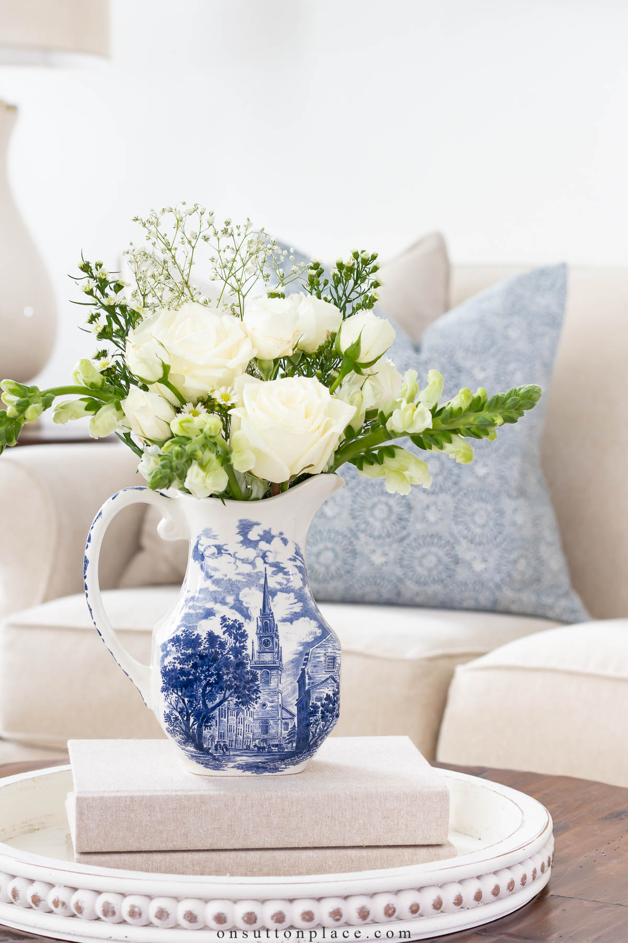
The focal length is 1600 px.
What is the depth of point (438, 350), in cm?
215.7
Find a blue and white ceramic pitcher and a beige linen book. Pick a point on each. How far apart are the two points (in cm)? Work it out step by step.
Blue and white ceramic pitcher: pixel (234, 633), depth ≈ 108.2 cm
Beige linen book: pixel (261, 858), depth ≈ 105.8 cm
Gap across the image ≈ 14.8 cm
Depth gap = 108.2 − 105.8 = 2.4 cm
Distance = √(gap across the image² + depth gap²) = √(14.8² + 2.4²) = 15.0 cm
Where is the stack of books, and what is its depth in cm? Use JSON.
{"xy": [256, 810], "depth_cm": 105.7}
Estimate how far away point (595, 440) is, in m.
2.273
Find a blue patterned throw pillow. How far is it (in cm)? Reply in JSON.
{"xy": [462, 503], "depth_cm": 209.6}
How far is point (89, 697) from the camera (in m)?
1.912
